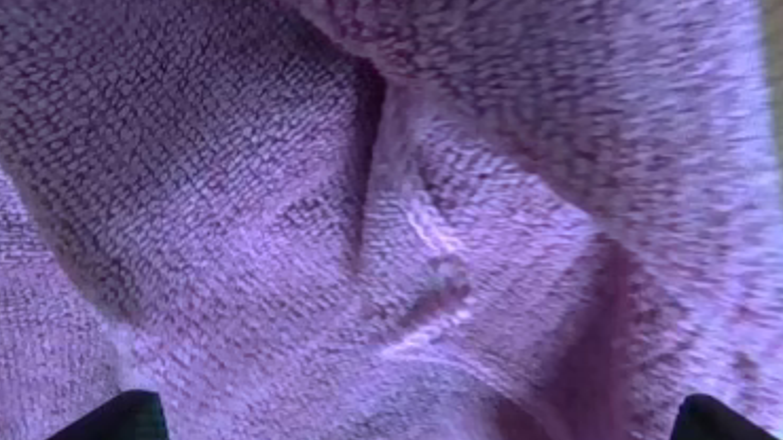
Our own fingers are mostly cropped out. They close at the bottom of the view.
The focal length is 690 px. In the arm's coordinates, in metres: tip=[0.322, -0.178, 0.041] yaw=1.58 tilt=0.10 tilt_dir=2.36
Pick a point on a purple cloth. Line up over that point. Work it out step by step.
Purple cloth: pixel (310, 56)
Spot straight below the gripper: (390, 270)
Gap right in the image ≈ -0.014 m
Gap up in the image ≈ 0.043 m
Image right, in the arm's axes = (cos(yaw), sin(yaw)) = (cos(1.58), sin(1.58)) = (-0.009, 1.000)
Image up, in the arm's axes = (-sin(yaw), cos(yaw)) = (-1.000, -0.009)
Move = gap right × image right + gap up × image up = -0.014 × (-0.009, 1.000) + 0.043 × (-1.000, -0.009) = (-0.043, -0.014) m
Target = tip + move = (0.322, -0.178) + (-0.043, -0.014) = (0.279, -0.192) m
Distance to move = √((-0.043)² + (-0.014)²) = 0.045 m
Lined up before moving (within 0.02 m)? 0.045 ≥ 0.02, so no
